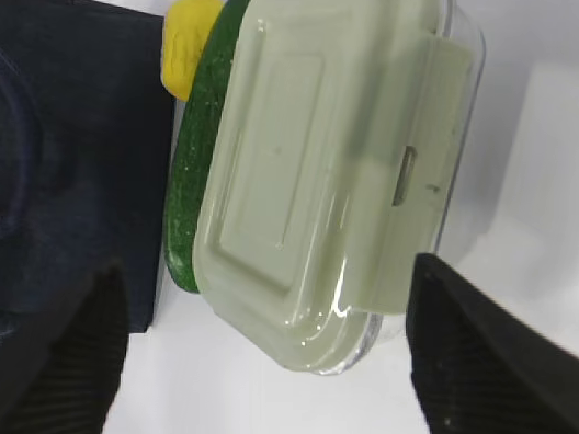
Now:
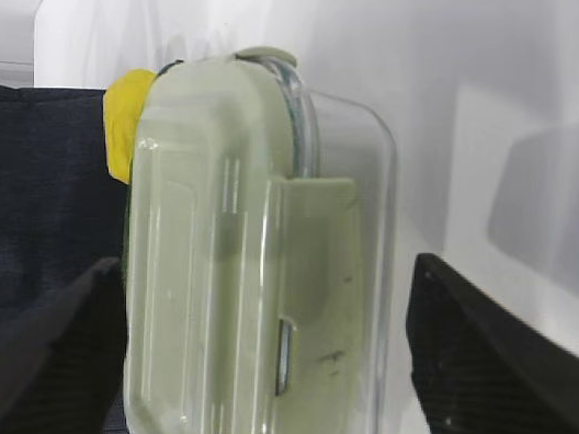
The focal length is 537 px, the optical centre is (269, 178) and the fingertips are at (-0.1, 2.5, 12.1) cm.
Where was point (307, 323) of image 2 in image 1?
[424, 156]
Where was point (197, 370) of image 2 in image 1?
[315, 194]
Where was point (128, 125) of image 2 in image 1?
[191, 38]
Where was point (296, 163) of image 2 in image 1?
[437, 26]
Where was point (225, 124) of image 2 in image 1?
out of view
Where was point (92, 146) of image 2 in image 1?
[138, 61]
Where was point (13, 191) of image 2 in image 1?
[62, 85]
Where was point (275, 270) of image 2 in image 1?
[412, 105]
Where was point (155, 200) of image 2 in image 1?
[263, 73]
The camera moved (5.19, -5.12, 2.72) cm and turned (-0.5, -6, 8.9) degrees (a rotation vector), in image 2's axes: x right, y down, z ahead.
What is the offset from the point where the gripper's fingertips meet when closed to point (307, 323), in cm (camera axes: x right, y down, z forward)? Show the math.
In image 1: (424, 156)
Lens distortion: small
Corrected for the turn = (424, 156) rotated by (0.5, 6, -8.9) degrees = (481, 121)
Disparity in y = 121 - 323 = -202 px
Pixels from centre = 121 - 178 = -57 px
Depth = (focal length * move down - pixels from centre * move ahead) / disparity = (537 * (-5.12) - (-57) * 2.72) / (-202) = (-2749.44 - (-155.04)) / (-202) = -2594.4 / (-202) = 12.8 cm
Right of the camera = (x - centre x) * depth / focal length = (307 - 269) * 12.8 / 537 = 0.9 cm
Down from the camera = (y - centre y) * depth / focal length = (323 - 178) * 12.8 / 537 = 3.5 cm
Offset = (right, down, depth) - fingertips = (0.9, 3.5, 12.8) - (-0.1, 2.5, 12.1) = (1.0, 1.0, 0.7) cm
Would closing now pinch that exact spot? maybe
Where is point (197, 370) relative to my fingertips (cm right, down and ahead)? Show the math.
In image 1: (315, 194)
Lens distortion: small
Corrected for the turn = (315, 194) rotated by (0.5, 6, -8.9) degrees = (374, 178)
Disparity in y = 178 - 370 = -192 px
Pixels from centre = 178 - 178 = 0 px
Depth = (focal length * move down - pixels from centre * move ahead) / disparity = (537 * (-5.12) - 0 * 2.72) / (-192) = (-2749.44 - 0) / (-192) = -2749.44 / (-192) = 14.3 cm
Right of the camera = (x - centre x) * depth / focal length = (197 - 269) * 14.3 / 537 = -1.9 cm
Down from the camera = (y - centre y) * depth / focal length = (370 - 178) * 14.3 / 537 = 5.1 cm
Offset = (right, down, depth) - fingertips = (-1.9, 5.1, 14.3) - (-0.1, 2.5, 12.1) = (-1.8, 2.6, 2.2) cm
Would closing now pinch that exact spot? no
